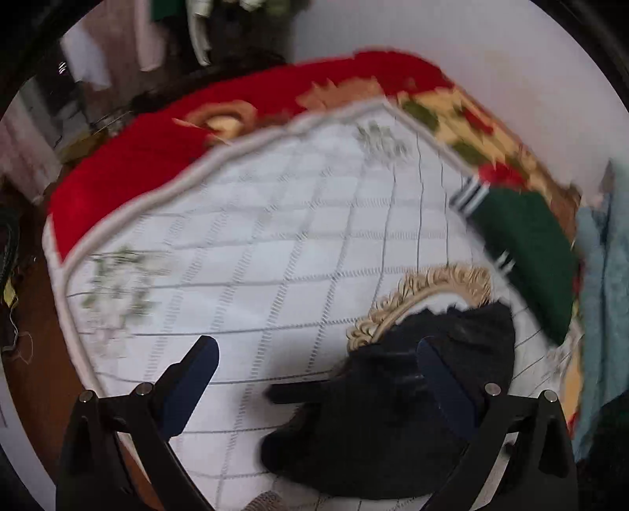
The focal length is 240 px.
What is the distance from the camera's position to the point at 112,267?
24.8cm

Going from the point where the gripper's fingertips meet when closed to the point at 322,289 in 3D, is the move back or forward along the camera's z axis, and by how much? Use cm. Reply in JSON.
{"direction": "forward", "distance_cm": 14.3}

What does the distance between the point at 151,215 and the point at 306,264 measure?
237mm

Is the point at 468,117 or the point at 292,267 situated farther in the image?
the point at 468,117

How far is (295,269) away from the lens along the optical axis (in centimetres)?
28.1

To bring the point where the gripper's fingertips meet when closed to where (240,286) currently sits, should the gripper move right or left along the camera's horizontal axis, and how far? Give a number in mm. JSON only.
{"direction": "left", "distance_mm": 82}

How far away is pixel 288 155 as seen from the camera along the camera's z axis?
1.203 feet

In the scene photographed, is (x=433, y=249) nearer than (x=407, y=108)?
Yes

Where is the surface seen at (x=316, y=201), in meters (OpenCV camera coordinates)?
(0.006, -0.088, 0.326)

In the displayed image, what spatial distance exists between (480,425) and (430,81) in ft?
3.411

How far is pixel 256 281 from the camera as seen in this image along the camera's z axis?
0.889 ft

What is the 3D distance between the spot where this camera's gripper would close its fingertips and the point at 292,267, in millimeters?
157

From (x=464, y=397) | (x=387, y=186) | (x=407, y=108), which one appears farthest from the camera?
(x=407, y=108)

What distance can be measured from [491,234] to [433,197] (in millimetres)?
118

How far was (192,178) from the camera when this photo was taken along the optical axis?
0.310m

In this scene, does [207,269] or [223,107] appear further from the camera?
[223,107]

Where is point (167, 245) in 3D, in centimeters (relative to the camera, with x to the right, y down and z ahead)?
(-19.1, -2.6, 27.6)

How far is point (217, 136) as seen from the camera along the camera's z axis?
35.8 centimetres

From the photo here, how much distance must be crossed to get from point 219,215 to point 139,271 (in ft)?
0.441

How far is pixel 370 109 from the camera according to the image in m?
0.441

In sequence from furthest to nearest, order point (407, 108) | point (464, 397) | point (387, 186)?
point (407, 108)
point (387, 186)
point (464, 397)

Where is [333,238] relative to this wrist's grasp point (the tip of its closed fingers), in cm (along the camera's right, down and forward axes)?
(2.7, -6.9, 17.2)

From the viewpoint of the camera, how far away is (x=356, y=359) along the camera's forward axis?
23.7 centimetres

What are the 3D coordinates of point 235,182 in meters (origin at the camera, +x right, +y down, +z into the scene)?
(-0.115, -0.123, 0.332)

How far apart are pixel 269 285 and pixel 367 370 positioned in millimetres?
143

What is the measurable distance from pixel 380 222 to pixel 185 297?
0.875 feet

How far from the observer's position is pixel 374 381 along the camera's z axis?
221mm
